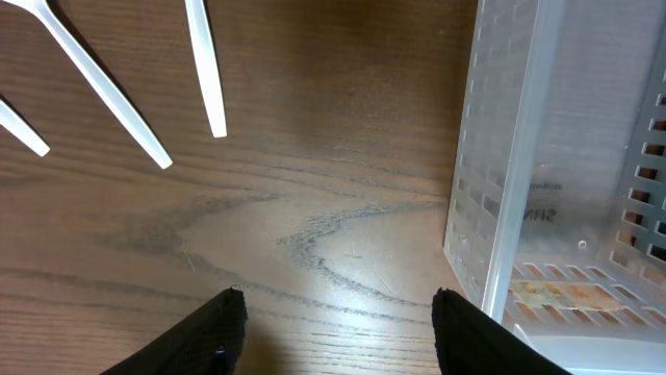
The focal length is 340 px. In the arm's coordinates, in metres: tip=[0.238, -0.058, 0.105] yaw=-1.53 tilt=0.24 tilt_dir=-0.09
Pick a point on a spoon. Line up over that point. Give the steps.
Spoon: at (111, 99)
Where the gripper would land: (328, 201)
Offset right in the picture ≈ -0.125 m
Offset up in the picture ≈ 0.060 m
Picture right, in the arm's axes = (cos(yaw), sin(yaw)) = (cos(-1.53), sin(-1.53)) = (0.041, -0.999)
Picture up, in the arm's axes = (-sin(yaw), cos(yaw)) = (0.999, 0.041)
Move = offset right * picture right + offset up * picture up = -0.125 * (0.041, -0.999) + 0.060 * (0.999, 0.041) = (0.055, 0.127) m
New position = tip + move = (0.238, -0.058) + (0.055, 0.127) = (0.293, 0.069) m
Distance to move = sqrt(0.055^2 + 0.127^2) = 0.138 m
Already lined up (within 0.02 m)? 0.138 >= 0.02, so no
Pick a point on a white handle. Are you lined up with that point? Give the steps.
White handle: at (13, 121)
Where the gripper would land: (328, 201)
Offset right in the picture ≈ -0.183 m
Offset up in the picture ≈ 0.048 m
Picture right, in the arm's axes = (cos(yaw), sin(yaw)) = (cos(-1.53), sin(-1.53)) = (0.041, -0.999)
Picture up, in the arm's axes = (-sin(yaw), cos(yaw)) = (0.999, 0.041)
Move = offset right * picture right + offset up * picture up = -0.183 * (0.041, -0.999) + 0.048 * (0.999, 0.041) = (0.040, 0.185) m
New position = tip + move = (0.238, -0.058) + (0.040, 0.185) = (0.278, 0.127) m
Distance to move = sqrt(0.040^2 + 0.185^2) = 0.189 m
Lined up (within 0.02 m)? 0.189 >= 0.02, so no
